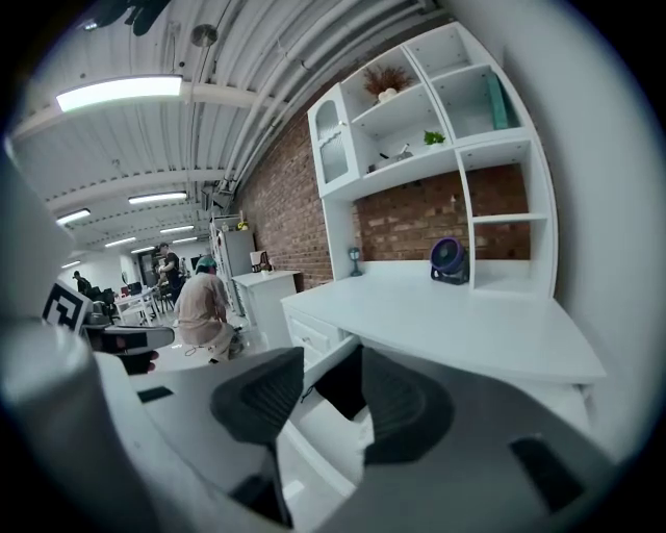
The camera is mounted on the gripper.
What's the camera depth reading for the spot at pixel column 331, row 380 (meters)?

About 0.34 meters.

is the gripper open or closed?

it's open, with a gap between the two black fingers.

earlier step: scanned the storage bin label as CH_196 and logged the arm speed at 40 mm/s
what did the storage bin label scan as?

the storage bin label scanned as CH_196.

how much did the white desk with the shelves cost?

can't tell from a photo

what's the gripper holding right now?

nothing that i can see

